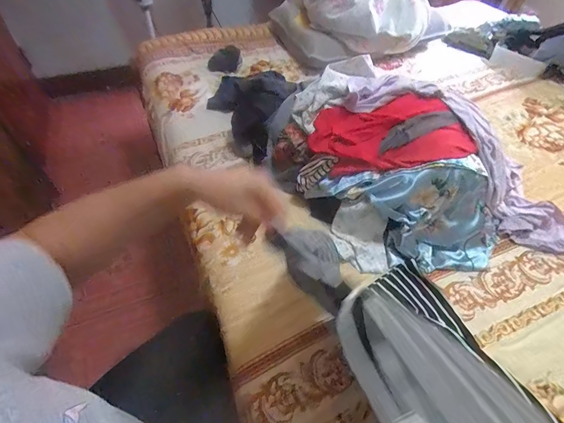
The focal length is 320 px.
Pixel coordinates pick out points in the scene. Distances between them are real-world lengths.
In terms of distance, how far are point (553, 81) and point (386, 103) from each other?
1000mm

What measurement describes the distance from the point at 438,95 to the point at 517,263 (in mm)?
405

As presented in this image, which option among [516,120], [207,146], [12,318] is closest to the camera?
[12,318]

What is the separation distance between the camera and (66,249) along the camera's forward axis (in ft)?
1.235

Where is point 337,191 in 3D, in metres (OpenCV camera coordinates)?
(0.124, -0.044, 0.706)

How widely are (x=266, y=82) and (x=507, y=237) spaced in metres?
0.700

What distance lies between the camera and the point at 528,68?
1224 mm

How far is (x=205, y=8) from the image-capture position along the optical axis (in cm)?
179.1

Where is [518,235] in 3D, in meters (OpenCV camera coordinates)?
(0.545, 0.056, 0.734)

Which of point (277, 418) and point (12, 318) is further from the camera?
point (277, 418)

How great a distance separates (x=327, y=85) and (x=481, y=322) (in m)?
0.595

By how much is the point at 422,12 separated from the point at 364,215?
2.787 ft

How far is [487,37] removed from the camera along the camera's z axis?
4.278ft

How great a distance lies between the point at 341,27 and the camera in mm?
1098

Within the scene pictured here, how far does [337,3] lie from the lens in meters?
1.092

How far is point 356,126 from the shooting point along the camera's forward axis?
67.7 centimetres

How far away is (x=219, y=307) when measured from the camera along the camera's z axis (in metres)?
0.627

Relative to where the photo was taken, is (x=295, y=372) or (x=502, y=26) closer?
(x=295, y=372)

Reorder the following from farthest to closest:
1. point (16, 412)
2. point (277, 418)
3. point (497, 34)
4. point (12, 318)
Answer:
point (497, 34) > point (277, 418) > point (12, 318) > point (16, 412)

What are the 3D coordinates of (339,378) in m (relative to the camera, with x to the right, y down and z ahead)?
(0.099, 0.287, 0.545)

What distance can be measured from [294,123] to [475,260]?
0.513 metres

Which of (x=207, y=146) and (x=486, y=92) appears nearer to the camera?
(x=207, y=146)

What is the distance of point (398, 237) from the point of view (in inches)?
27.58
